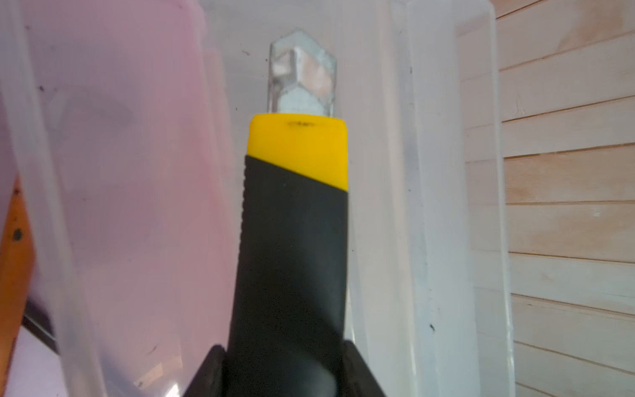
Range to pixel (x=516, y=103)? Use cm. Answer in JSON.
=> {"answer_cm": 44.9}
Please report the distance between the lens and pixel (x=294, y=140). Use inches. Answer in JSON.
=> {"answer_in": 3.0}
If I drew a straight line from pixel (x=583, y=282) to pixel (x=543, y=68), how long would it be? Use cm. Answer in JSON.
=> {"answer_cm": 28.1}
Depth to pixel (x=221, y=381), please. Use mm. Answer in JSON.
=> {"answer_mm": 68}
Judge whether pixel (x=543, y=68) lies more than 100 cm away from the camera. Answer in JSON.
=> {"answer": false}
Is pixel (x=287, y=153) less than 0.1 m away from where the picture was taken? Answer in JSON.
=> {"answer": true}
